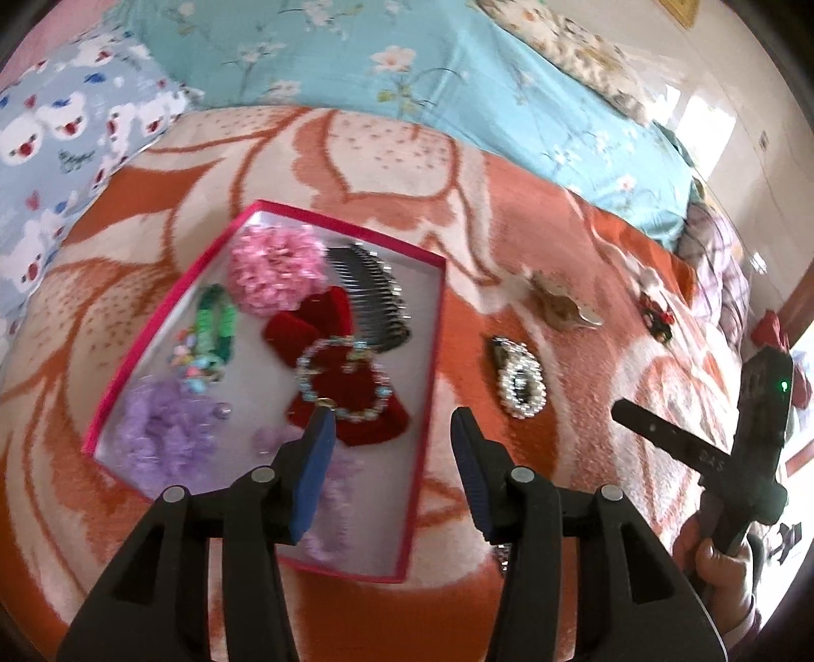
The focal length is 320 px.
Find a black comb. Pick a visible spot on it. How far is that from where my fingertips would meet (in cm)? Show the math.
Where the fingertips would meet: at (391, 417), depth ≈ 13.1 cm
Black comb: at (372, 296), depth ≈ 26.1 cm
Forward = object depth - fingertip depth = 26.1 - 13.1 = 13.0 cm
Right of the fingertips ≈ -1.6 cm
Down from the fingertips ≈ -6.7 cm
Total distance = √(forward² + right² + down²) = √(13.0² + (-1.6)² + (-6.7)²) = 14.7 cm
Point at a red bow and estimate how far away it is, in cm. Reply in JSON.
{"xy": [306, 331], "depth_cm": 22.6}
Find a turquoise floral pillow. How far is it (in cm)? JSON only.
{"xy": [407, 77], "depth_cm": 36.1}
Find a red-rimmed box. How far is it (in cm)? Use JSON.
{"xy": [346, 228], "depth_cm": 30.0}
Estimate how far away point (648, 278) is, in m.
0.448
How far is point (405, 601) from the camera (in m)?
0.145
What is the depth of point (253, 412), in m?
0.191
